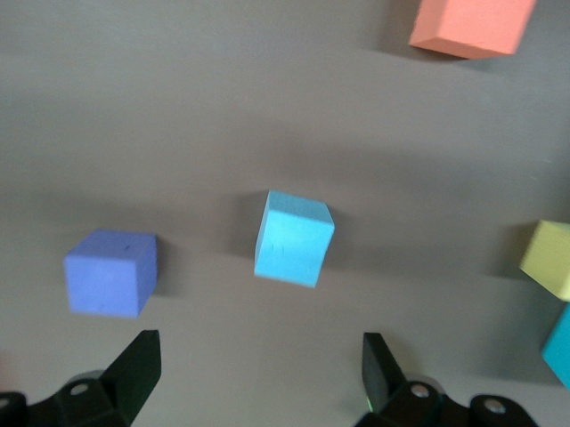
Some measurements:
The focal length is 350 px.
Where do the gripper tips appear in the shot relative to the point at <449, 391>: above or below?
above
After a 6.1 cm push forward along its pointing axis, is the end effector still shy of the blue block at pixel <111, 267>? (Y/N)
Y
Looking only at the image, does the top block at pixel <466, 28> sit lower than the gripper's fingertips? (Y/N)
N
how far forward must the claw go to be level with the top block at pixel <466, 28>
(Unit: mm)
100 mm
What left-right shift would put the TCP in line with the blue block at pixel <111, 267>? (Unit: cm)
left 14.4 cm
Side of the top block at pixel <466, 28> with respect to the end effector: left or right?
right
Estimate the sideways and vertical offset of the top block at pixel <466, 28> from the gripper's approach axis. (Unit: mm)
right 139 mm and up 182 mm
